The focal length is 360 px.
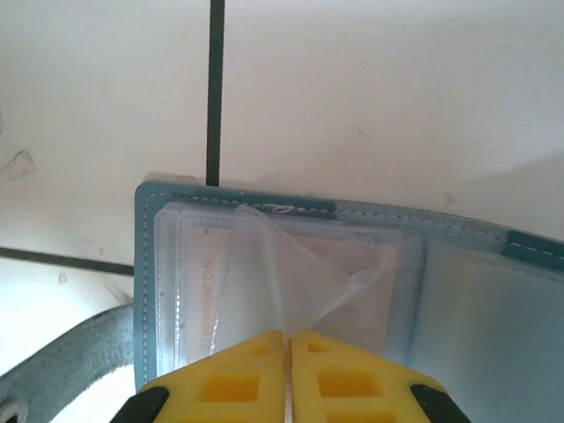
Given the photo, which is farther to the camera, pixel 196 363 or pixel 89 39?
pixel 89 39

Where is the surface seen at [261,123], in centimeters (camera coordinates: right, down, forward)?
(-0.6, -2.4, 9.8)

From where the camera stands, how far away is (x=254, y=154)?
0.100 m

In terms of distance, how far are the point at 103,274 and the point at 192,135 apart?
0.055 metres

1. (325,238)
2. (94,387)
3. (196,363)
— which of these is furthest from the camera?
(94,387)

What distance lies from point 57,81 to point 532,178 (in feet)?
0.434

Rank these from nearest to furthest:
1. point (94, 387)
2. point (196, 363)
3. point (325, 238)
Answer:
point (196, 363) → point (325, 238) → point (94, 387)

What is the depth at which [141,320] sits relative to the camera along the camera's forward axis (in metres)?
0.110

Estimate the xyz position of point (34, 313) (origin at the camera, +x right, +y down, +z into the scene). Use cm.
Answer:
(-8.7, 3.6, 12.5)

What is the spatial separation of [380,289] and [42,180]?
0.107 metres

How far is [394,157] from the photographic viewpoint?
94mm

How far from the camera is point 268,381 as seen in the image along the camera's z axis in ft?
0.214

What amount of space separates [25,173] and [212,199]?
0.064 m

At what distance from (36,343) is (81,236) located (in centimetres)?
4.8

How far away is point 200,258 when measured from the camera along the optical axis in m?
0.101

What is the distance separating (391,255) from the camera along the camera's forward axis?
9.3 cm

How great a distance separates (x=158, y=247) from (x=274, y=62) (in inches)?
2.39

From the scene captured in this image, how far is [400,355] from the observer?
0.321ft

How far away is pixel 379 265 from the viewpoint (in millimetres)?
93

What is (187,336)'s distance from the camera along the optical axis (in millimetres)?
106

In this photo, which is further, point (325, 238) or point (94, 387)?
point (94, 387)

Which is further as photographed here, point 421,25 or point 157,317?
point 157,317

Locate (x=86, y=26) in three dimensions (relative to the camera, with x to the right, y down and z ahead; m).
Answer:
(-0.054, -0.052, 0.100)
